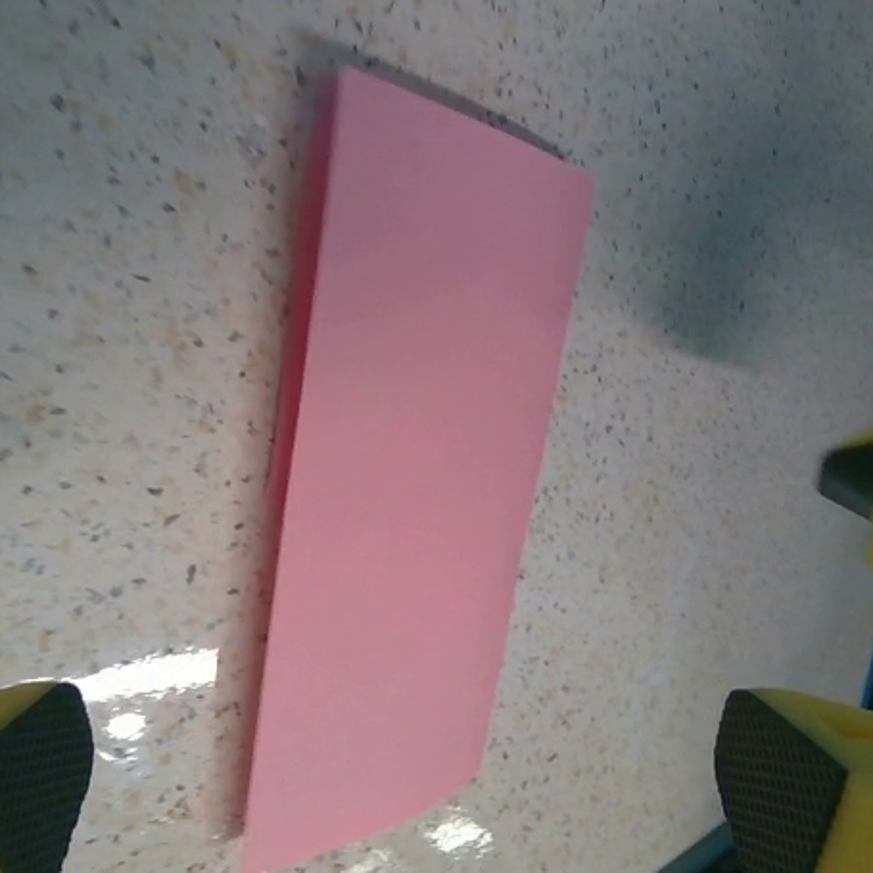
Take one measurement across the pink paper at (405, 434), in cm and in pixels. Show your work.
Actual size ~ 20.7 cm
Edges: (329, 849), (464, 117)
Size in pixels = sqrt((464 - 329)**2 + (849 - 117)**2) = 744 px
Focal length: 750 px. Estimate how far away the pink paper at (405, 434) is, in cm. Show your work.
Distance from the camera = focal length * actual size / size in pixels = 750 * 20.7 / 744 = 20.9 cm
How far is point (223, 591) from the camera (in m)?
0.17
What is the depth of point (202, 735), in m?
0.18
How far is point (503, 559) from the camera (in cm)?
24.3
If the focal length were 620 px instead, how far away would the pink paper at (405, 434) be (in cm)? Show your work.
Distance from the camera = focal length * actual size / size in pixels = 620 * 20.7 / 744 = 17.2 cm
